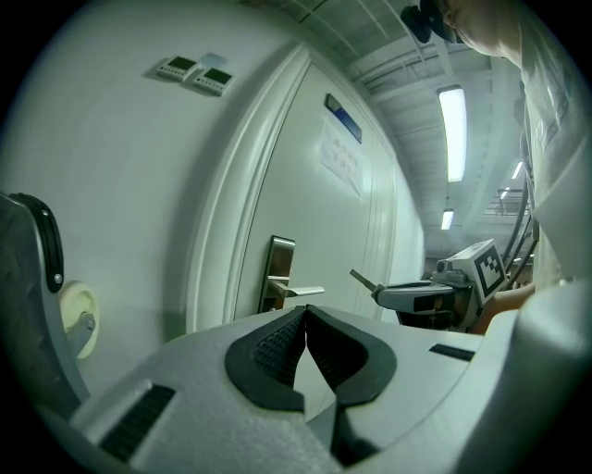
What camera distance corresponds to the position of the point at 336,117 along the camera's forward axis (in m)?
0.500

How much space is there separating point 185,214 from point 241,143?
0.189 meters

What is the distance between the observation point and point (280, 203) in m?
0.358

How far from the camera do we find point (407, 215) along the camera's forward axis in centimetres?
131.8

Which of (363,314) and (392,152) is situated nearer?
(363,314)

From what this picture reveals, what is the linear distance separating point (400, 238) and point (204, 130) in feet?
4.695

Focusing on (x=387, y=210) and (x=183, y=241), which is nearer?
(x=183, y=241)

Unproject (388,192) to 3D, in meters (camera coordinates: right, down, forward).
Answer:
(0.648, -0.320, 0.874)

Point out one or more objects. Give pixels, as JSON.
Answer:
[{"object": "key", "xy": [362, 279]}]

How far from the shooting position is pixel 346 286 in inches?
22.21

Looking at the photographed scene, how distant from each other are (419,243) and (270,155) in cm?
300.3

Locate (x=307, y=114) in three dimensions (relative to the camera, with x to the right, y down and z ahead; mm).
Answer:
(33, -436, 402)

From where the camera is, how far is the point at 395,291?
158 millimetres

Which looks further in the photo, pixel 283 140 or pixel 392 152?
pixel 392 152

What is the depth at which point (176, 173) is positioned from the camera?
0.672 ft

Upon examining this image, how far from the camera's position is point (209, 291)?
0.240 m

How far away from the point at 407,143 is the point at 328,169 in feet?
5.550

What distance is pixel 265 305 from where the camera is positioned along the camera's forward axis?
1.067 feet
